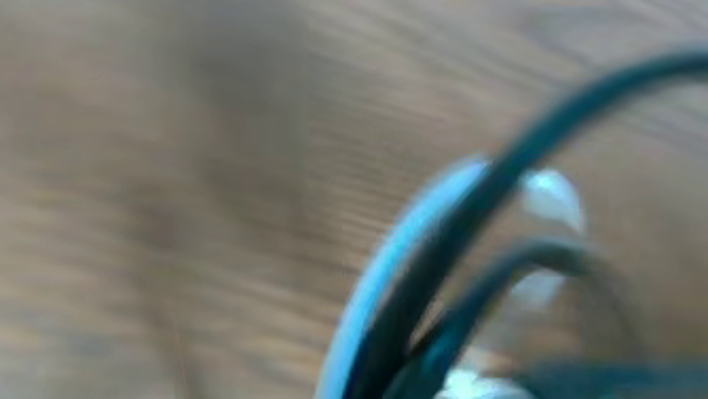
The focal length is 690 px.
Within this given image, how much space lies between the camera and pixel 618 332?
1.343 ft

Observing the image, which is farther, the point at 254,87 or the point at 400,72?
the point at 400,72

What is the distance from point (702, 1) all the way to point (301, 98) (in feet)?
1.125

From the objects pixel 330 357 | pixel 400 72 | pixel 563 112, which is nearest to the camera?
pixel 330 357

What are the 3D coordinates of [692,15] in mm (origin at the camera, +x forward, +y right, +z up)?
(524, 245, 133)

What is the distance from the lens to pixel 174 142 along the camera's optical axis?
33.5 cm

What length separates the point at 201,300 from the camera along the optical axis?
317 millimetres

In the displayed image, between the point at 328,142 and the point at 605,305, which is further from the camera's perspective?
the point at 605,305

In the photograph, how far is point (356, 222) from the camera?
0.362 metres

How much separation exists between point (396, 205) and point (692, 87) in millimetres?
261

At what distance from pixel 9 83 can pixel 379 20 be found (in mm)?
204

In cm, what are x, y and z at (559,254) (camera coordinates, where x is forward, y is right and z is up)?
(41.0, 12.0, -3.3)

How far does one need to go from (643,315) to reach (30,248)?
1.133ft

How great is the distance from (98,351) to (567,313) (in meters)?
0.258

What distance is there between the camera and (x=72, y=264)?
29.8 cm

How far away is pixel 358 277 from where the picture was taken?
35.2cm

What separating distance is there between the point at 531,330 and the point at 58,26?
11.57 inches

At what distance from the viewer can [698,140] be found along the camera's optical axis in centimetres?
48.7

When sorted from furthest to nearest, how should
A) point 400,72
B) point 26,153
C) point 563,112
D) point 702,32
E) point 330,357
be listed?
point 702,32
point 563,112
point 400,72
point 330,357
point 26,153

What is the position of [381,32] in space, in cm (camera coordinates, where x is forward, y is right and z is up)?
(40.5, 1.5, 9.5)

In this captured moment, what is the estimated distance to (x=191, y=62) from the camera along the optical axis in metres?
0.352

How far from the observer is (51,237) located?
0.979 feet

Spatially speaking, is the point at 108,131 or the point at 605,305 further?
the point at 605,305
